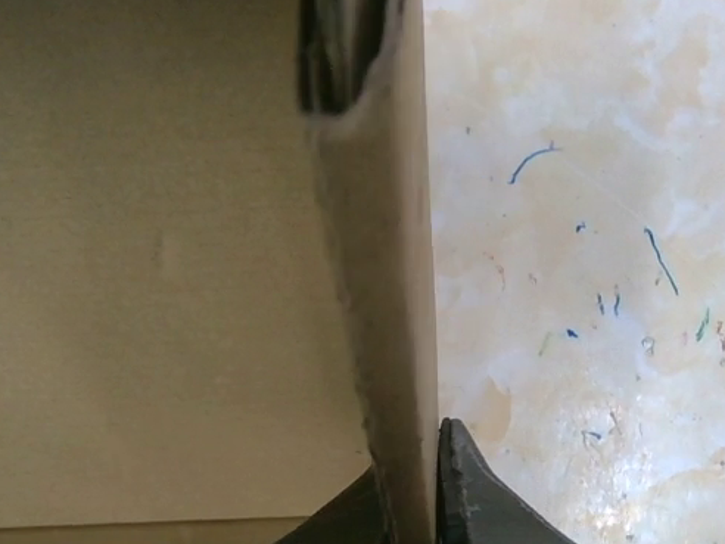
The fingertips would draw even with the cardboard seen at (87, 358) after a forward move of 4.8 cm.
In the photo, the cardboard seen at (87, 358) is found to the left of the gripper.
